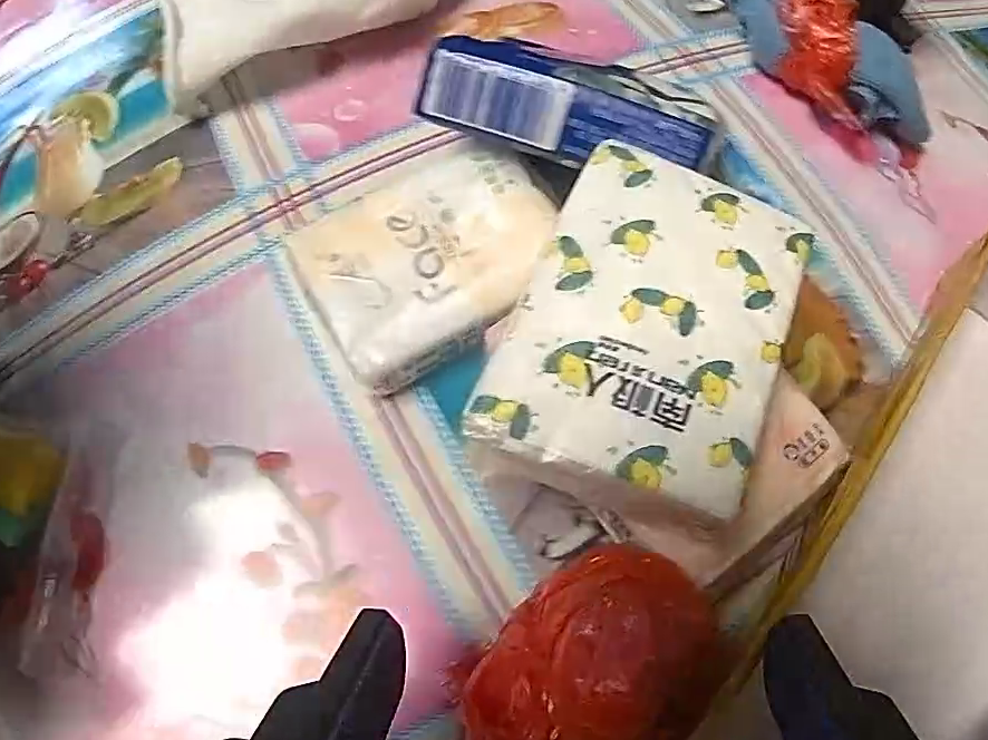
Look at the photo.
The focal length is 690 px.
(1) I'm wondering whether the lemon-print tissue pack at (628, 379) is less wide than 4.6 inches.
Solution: Yes
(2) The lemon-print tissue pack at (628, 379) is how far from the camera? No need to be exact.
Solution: About 5 inches.
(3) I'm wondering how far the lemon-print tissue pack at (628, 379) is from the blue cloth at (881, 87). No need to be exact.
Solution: Straight line: 6 inches.
